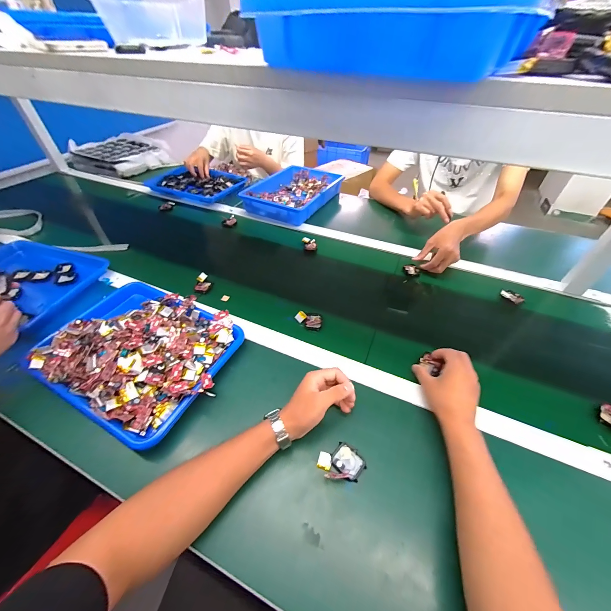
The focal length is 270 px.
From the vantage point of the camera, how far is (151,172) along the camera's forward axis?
1129 mm

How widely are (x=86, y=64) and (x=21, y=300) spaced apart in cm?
56.1

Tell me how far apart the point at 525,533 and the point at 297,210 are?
80.0 cm

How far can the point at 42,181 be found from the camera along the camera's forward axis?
1.027 meters

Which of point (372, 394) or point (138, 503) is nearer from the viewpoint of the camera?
point (138, 503)

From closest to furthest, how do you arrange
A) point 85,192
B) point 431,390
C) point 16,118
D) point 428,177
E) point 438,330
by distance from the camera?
point 431,390 → point 438,330 → point 428,177 → point 85,192 → point 16,118

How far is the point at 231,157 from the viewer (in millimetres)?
1237

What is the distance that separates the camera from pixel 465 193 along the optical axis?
3.102ft

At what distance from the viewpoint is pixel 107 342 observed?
444mm

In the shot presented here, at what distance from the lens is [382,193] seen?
3.162 feet

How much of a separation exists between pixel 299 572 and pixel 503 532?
0.751 feet

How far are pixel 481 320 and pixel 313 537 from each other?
0.645 meters

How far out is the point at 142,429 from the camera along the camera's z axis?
400 mm

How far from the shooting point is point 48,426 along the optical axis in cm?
52.5

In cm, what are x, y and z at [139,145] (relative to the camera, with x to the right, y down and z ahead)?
(-73.7, -71.0, 118.6)

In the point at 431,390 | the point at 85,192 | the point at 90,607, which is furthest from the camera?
the point at 85,192

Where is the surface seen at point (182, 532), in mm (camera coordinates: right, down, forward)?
(-137, 252, 296)

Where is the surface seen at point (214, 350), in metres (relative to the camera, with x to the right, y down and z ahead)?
(-0.170, 0.085, 0.498)

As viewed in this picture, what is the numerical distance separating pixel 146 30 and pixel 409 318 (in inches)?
33.48

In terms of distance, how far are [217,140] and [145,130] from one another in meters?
0.755

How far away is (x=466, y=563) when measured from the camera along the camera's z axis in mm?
286

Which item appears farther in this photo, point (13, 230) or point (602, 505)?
point (13, 230)

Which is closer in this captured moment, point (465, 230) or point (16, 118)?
point (465, 230)
